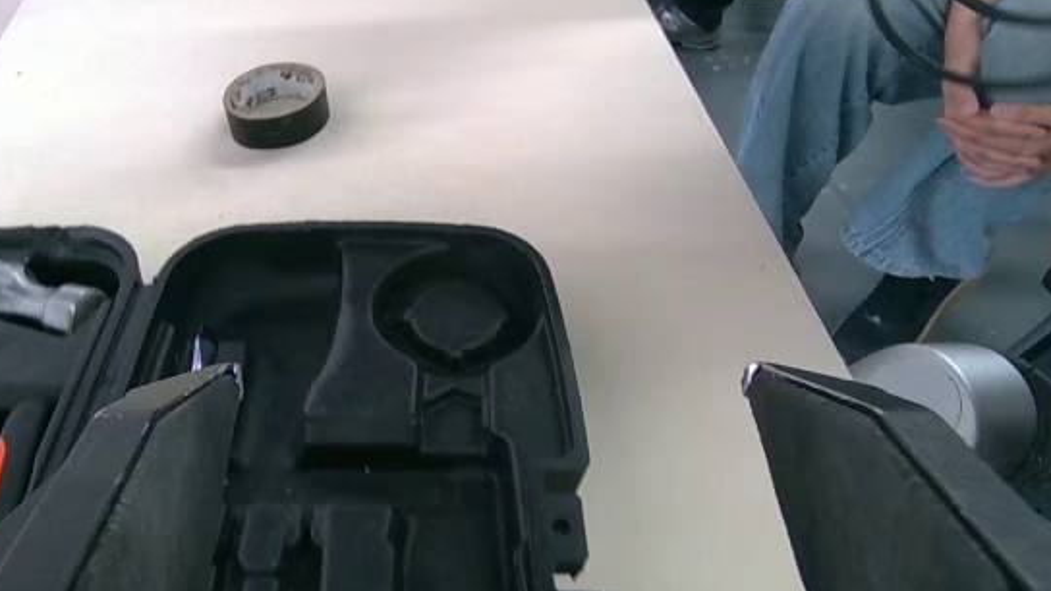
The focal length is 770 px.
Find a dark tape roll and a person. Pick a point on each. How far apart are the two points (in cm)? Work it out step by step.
Dark tape roll: at (275, 103), depth ≈ 36.8 cm
Person: at (823, 76), depth ≈ 86.7 cm
Offset across the image ≈ 55.7 cm
Depth offset = 86.7 - 36.8 = 49.9 cm
Distance = √(offset across the image² + depth offset²) = √(55.7² + 49.9²) = 74.8 cm
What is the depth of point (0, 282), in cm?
27.4
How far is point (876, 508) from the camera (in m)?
0.075
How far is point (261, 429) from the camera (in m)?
0.235
